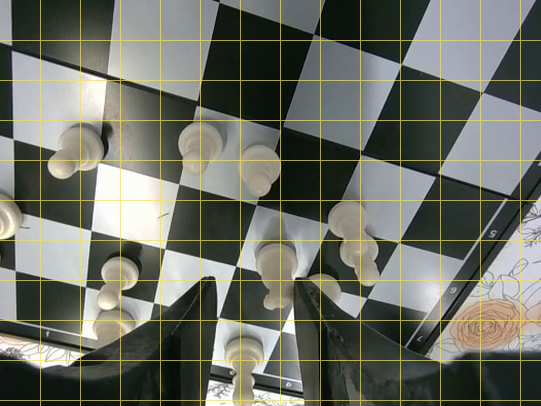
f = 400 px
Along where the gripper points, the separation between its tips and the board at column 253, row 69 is 49 millimetres.
